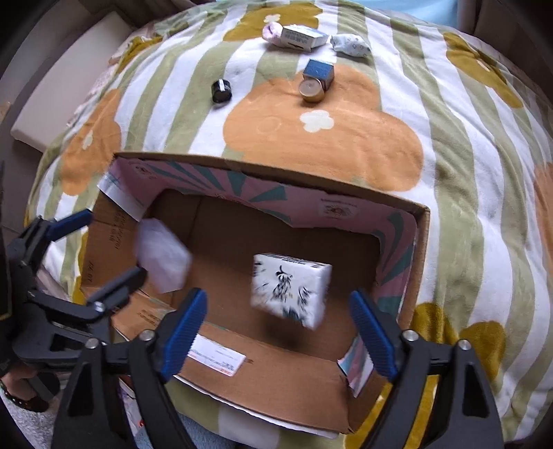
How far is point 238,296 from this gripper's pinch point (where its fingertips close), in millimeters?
109

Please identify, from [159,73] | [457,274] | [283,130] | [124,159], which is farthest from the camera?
[159,73]

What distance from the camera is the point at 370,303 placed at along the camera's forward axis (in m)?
0.10

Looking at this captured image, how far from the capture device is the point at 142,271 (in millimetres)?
128

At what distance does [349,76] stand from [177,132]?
30.0cm

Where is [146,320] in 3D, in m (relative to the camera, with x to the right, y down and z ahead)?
(-0.134, 0.087, 0.177)

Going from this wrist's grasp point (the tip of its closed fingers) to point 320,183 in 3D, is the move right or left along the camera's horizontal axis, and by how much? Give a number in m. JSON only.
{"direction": "right", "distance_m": 0.027}

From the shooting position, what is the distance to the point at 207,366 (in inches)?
5.65

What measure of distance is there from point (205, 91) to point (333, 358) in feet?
1.50

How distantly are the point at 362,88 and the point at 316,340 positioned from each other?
34.7cm

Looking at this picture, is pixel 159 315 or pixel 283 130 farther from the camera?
pixel 283 130

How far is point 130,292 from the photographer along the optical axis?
12.1 cm

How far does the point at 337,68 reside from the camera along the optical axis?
255mm

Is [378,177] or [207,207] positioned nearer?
[378,177]

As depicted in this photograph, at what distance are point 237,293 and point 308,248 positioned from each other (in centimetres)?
9.1

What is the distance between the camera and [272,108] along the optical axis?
0.27m

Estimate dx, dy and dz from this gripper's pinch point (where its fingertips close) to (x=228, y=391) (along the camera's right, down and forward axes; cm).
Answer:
(-3.6, 7.7, -0.7)

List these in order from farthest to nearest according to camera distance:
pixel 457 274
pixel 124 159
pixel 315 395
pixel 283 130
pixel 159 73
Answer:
1. pixel 159 73
2. pixel 283 130
3. pixel 124 159
4. pixel 457 274
5. pixel 315 395

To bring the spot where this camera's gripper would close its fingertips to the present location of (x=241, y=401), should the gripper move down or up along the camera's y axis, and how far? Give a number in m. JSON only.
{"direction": "down", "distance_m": 0.081}

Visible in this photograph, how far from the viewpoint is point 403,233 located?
0.452 feet

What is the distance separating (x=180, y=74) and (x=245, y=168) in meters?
0.38

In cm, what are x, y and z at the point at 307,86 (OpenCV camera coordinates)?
(4.4, -21.4, 24.4)

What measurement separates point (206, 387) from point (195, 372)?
0.02 m

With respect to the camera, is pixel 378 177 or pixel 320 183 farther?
pixel 378 177

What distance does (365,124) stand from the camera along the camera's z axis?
0.23 meters

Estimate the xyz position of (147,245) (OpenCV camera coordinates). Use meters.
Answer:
(-0.147, 0.010, 0.210)

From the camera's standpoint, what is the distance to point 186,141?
29.5 cm
